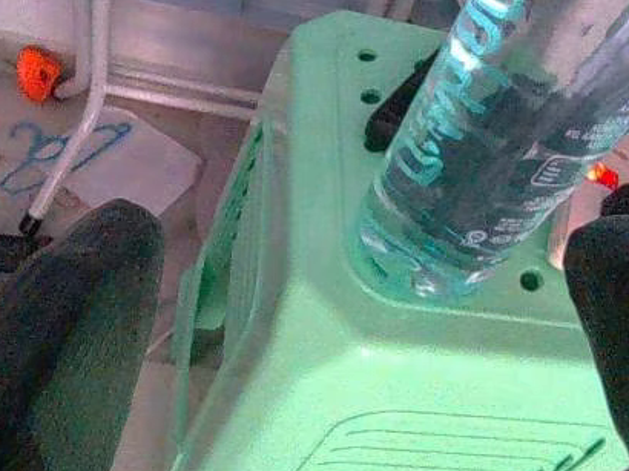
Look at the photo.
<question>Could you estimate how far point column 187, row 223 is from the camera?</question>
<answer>39.3in</answer>
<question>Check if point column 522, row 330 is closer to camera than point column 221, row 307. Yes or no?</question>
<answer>Yes</answer>
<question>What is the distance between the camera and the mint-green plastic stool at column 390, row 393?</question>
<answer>12.5in</answer>
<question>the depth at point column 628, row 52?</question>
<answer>6.6in</answer>
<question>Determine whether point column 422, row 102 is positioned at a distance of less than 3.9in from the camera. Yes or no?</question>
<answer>No</answer>
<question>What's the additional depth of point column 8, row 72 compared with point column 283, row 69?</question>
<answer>27.2in</answer>
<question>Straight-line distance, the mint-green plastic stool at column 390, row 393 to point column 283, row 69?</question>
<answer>8.4in</answer>
